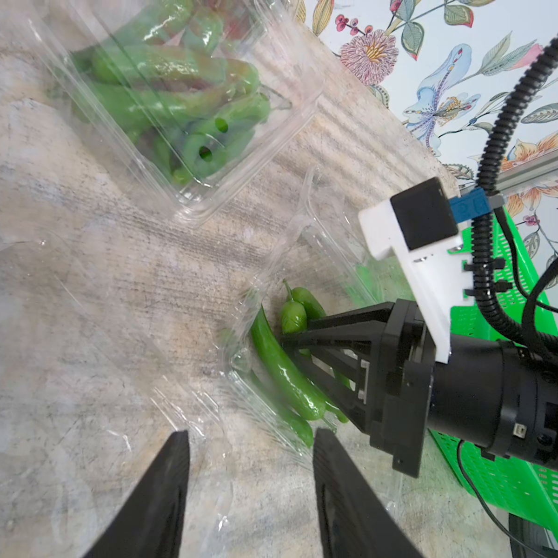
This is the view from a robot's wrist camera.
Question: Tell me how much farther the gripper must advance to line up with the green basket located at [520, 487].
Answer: 117 mm forward.

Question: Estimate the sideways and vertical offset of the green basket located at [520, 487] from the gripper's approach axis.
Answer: To line the gripper up with the green basket located at [520, 487] in its own frame, it should move 254 mm to the right and 218 mm down.

